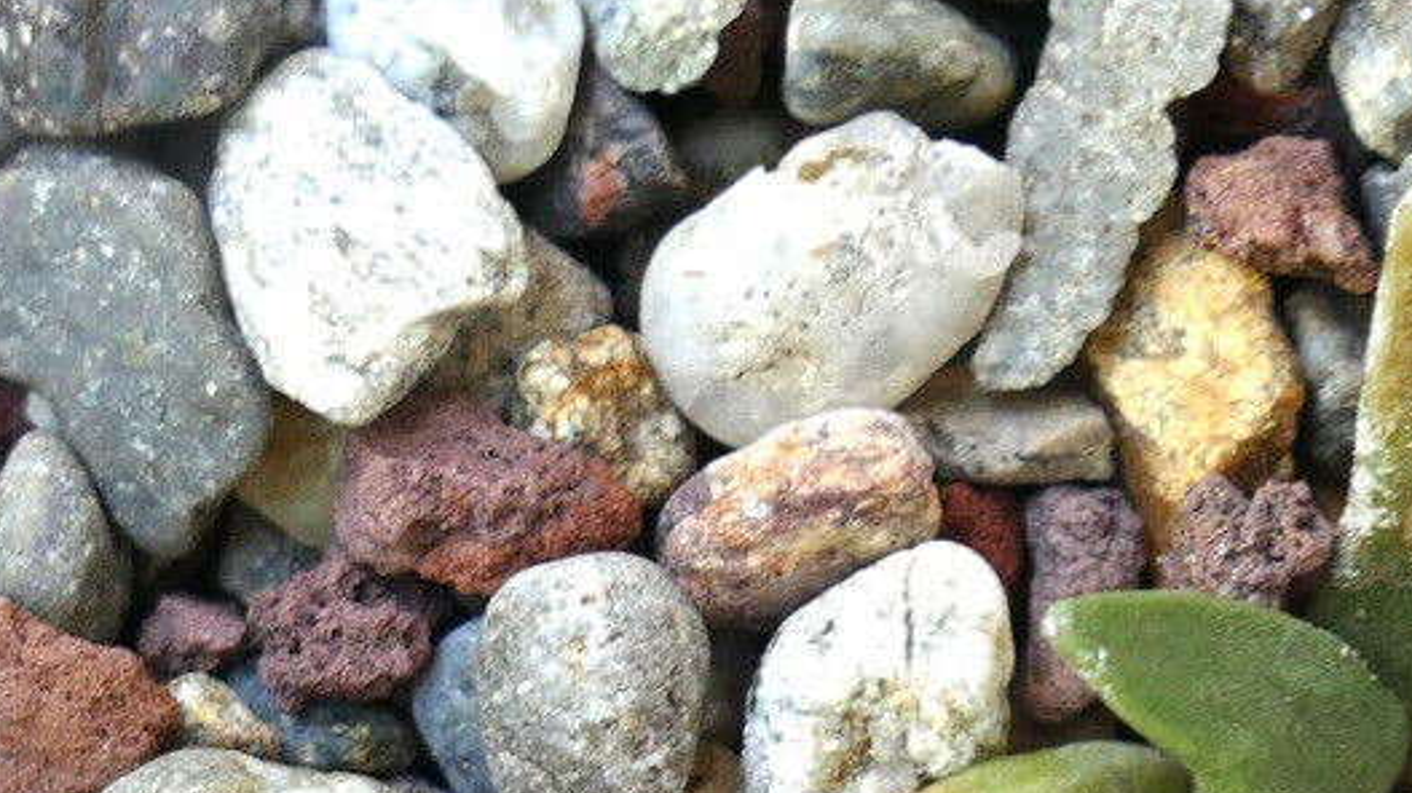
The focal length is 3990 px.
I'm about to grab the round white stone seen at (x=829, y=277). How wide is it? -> 0.9 cm
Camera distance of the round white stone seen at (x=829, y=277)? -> 12.6 cm
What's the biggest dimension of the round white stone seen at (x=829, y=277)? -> 1.3 cm
